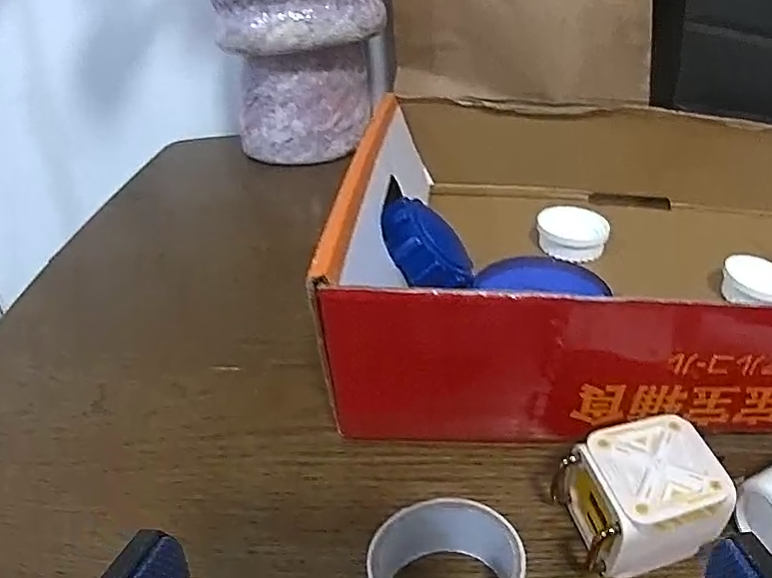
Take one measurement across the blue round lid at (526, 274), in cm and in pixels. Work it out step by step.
True size ~ 5.8 cm
Endpoints: (480, 271), (601, 279)
Size in the image = sqrt((601 - 480)**2 + (279 - 271)**2) = 121 px
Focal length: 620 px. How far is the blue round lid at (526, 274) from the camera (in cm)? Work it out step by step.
Distance = focal length * true size / size in the image = 620 * 5.8 / 121 = 29.7 cm
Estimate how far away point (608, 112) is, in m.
0.357
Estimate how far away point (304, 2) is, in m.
0.358
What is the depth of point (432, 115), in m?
0.363
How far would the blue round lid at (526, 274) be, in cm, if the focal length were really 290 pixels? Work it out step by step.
Distance = focal length * true size / size in the image = 290 * 5.8 / 121 = 13.9 cm
